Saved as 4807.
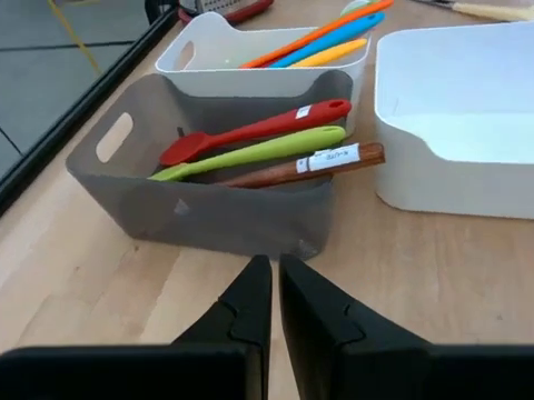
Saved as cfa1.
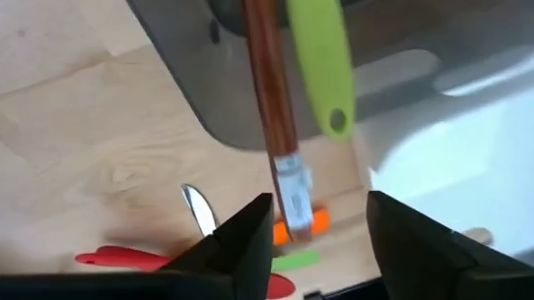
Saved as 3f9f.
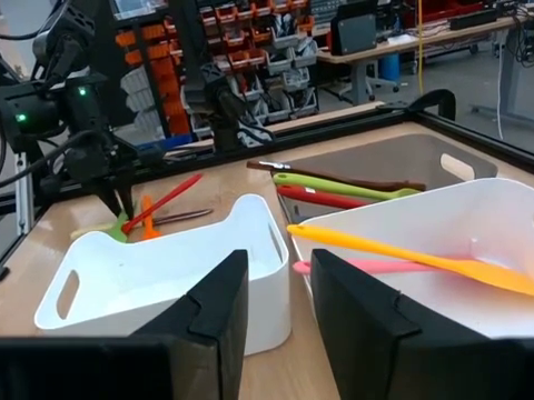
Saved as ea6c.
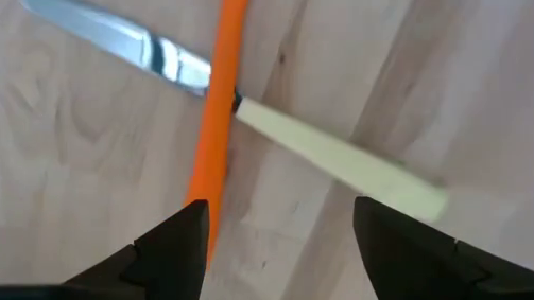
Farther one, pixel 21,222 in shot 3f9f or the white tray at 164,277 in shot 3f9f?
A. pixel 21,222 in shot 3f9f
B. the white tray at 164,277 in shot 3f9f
A. pixel 21,222 in shot 3f9f

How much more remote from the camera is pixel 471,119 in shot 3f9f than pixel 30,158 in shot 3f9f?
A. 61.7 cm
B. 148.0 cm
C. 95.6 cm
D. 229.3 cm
D. 229.3 cm

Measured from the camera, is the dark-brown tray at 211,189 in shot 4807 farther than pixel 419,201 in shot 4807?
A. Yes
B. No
B. No

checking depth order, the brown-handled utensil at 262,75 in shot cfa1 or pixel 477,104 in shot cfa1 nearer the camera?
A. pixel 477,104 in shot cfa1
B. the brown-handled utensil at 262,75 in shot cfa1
B. the brown-handled utensil at 262,75 in shot cfa1

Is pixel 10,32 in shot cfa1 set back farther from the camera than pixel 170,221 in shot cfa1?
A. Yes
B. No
B. No

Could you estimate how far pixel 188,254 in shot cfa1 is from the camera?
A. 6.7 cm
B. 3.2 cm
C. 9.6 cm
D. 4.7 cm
A. 6.7 cm

